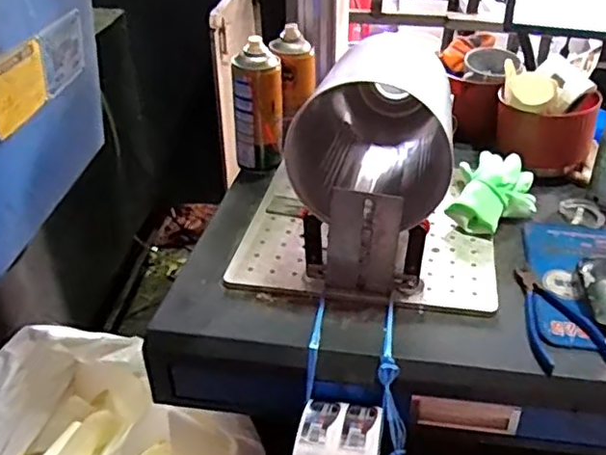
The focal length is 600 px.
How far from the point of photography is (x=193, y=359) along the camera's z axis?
0.64 metres

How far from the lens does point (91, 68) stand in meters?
0.81

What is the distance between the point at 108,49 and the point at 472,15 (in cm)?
99.9

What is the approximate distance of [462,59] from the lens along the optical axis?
35.71 inches

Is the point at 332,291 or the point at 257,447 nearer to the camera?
the point at 332,291

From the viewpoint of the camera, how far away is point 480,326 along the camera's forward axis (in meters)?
0.62

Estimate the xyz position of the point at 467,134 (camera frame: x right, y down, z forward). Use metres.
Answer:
(0.256, -0.144, 0.905)

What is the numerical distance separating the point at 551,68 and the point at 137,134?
4.157ft

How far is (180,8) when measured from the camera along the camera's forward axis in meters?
1.61

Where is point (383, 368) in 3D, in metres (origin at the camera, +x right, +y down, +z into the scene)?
(0.079, 0.134, 0.579)

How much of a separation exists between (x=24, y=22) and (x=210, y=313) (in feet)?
1.12

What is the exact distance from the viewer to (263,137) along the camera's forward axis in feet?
2.75

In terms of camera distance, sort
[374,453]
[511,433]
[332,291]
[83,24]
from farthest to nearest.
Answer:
[83,24]
[332,291]
[511,433]
[374,453]

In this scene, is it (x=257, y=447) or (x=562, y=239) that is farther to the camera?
(x=257, y=447)

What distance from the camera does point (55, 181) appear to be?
0.74 m

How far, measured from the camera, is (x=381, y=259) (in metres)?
0.62

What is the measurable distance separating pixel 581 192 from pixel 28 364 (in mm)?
771

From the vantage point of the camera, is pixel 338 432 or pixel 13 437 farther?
pixel 13 437

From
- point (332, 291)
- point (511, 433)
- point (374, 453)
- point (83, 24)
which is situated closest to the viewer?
point (374, 453)

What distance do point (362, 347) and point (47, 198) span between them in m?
0.39

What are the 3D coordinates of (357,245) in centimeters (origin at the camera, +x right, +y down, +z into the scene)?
(5.8, 1.8, 61.7)

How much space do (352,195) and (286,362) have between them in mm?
191

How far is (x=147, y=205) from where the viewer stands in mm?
1941
